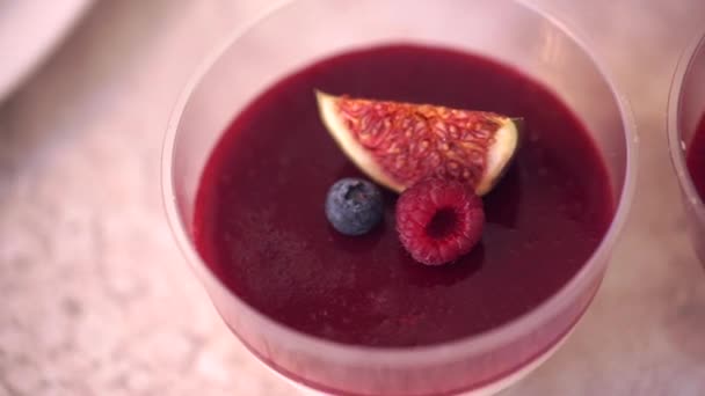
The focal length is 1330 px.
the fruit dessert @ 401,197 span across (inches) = 3.5
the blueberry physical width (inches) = 0.5
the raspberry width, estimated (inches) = 0.7
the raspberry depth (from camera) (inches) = 10.4
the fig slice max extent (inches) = 1.6
